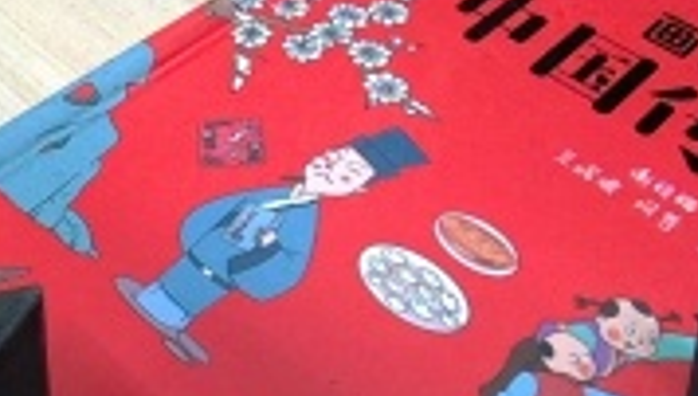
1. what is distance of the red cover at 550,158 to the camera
134 mm
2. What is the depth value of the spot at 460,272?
119 mm
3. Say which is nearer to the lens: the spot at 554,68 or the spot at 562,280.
the spot at 562,280
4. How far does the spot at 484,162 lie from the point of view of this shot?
132 mm
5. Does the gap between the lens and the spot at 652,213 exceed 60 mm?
yes
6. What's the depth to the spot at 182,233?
120 mm
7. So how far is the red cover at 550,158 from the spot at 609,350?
33 mm
